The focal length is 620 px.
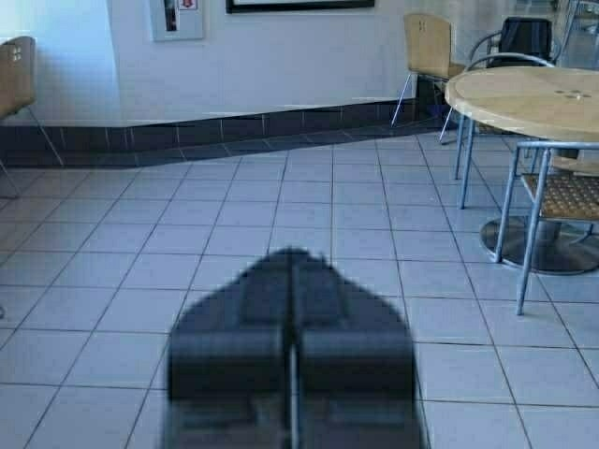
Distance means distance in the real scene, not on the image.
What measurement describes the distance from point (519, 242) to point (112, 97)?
90.33 inches

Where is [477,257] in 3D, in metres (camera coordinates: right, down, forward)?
(0.725, 0.066, 2.541)

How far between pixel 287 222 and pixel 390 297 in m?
0.738

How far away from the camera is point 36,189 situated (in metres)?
3.178

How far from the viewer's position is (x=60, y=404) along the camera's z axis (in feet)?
5.965

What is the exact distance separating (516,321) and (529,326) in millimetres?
47

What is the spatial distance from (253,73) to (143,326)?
194.8cm

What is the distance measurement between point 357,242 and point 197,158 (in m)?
1.278

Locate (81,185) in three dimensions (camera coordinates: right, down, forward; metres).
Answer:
(-1.131, -0.290, 3.214)

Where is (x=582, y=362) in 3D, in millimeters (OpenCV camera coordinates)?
(892, 383, 1961)

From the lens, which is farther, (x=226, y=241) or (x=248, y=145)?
(x=248, y=145)

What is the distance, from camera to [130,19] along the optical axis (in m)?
3.296

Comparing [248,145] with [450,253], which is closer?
[450,253]

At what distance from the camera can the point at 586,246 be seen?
2572 millimetres

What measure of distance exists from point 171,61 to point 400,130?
4.772ft

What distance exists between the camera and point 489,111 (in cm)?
213.5

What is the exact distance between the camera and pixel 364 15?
143.59 inches

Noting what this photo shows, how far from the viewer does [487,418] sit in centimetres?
175.6

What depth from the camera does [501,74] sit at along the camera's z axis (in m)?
2.604

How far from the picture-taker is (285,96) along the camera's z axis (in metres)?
3.715

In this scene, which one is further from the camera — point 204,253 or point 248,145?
point 248,145
